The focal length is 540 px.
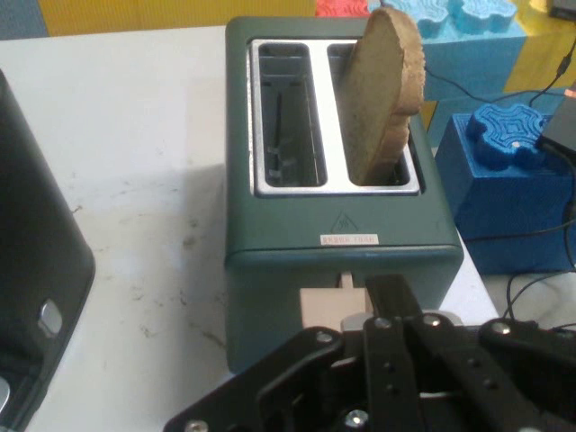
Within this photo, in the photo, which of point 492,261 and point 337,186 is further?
point 492,261

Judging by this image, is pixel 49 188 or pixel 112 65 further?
pixel 112 65

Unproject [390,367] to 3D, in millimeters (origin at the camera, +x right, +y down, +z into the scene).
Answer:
(21, 32, 114)

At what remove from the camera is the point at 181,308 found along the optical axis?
1.423ft

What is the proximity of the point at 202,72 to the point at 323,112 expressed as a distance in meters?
0.312

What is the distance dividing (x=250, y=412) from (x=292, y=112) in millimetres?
347

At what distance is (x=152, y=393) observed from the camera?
390 mm

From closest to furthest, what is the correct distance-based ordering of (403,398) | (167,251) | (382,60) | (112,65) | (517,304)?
(403,398) < (382,60) < (167,251) < (112,65) < (517,304)

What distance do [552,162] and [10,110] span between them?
2.609 feet

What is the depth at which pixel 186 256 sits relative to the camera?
465 millimetres

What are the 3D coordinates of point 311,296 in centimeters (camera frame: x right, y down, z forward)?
(1.2, 4.2, 28.3)

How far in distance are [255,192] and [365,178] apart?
8.0cm

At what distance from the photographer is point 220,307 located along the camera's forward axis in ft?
1.433

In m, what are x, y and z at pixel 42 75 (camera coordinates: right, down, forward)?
(-0.268, -0.153, 0.598)

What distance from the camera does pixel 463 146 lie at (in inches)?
36.21

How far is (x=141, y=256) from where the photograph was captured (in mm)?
462

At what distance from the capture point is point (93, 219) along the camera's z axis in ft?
1.585

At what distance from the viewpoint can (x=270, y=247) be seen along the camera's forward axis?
282mm

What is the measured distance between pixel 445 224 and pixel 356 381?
0.179m

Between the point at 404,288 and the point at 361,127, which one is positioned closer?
the point at 404,288

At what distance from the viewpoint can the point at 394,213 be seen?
300mm

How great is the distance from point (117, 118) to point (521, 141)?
0.624 metres

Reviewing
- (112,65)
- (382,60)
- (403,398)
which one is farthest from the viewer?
(112,65)
